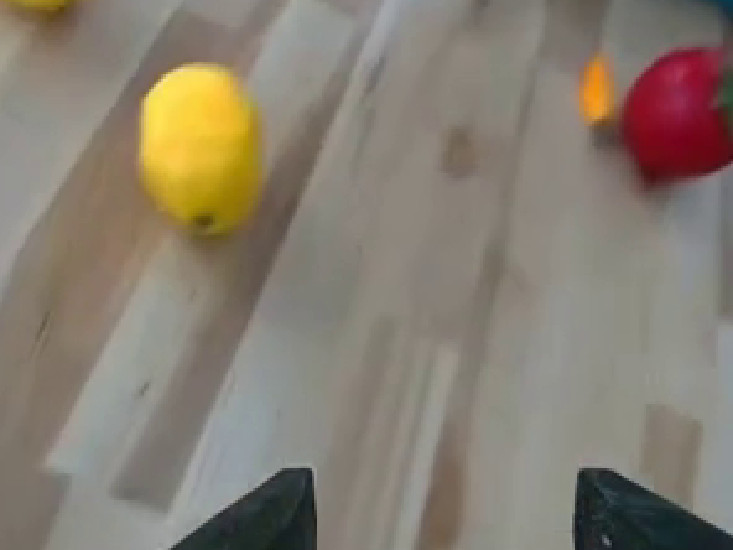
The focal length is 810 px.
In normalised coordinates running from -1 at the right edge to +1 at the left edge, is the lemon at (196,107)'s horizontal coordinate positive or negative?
Positive

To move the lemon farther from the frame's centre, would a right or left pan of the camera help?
Right

